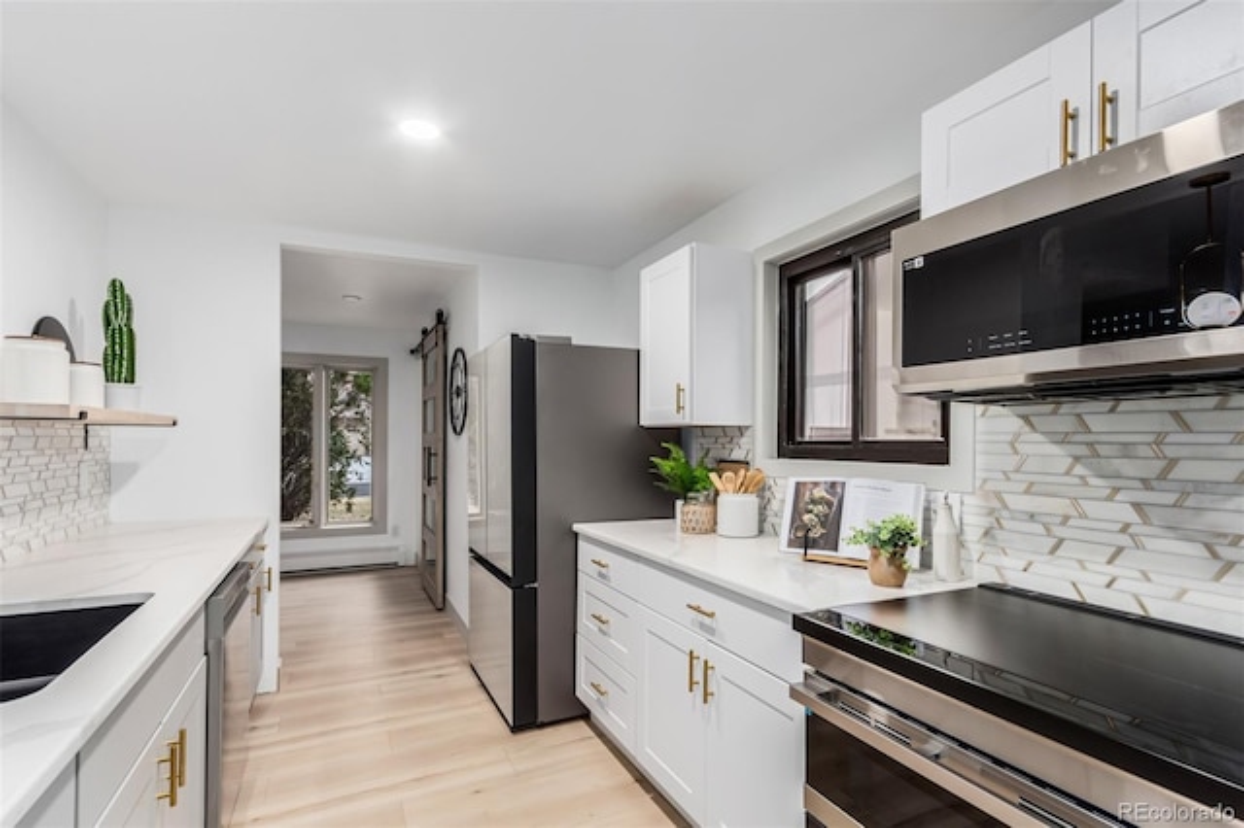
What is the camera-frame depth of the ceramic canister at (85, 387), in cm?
225.2
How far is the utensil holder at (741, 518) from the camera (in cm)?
257.2
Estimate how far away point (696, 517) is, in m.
2.680
